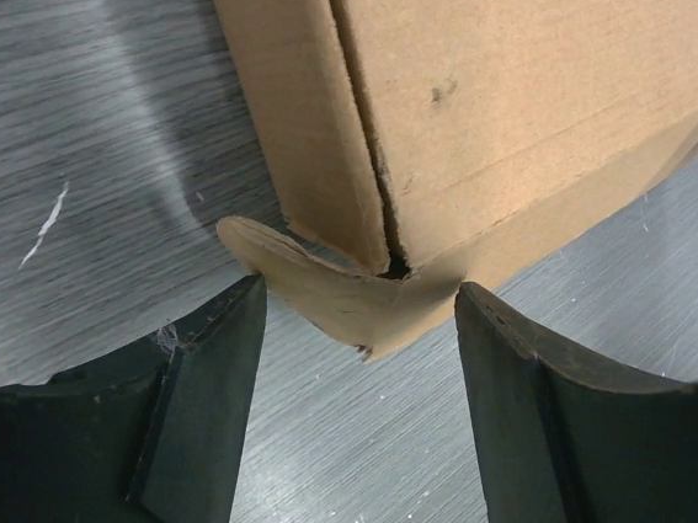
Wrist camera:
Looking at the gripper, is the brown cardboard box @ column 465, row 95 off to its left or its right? Right
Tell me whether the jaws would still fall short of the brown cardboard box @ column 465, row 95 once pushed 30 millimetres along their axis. No
